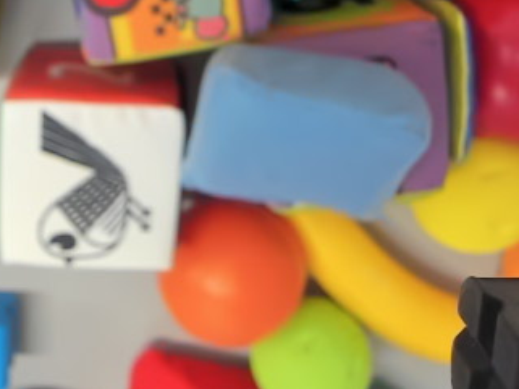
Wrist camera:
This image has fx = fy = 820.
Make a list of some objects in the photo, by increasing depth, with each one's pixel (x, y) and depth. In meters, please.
- light blue block: [272, 125]; 0.276 m
- orange ball: [238, 273]; 0.382 m
- yellow toy banana: [411, 313]; 0.421 m

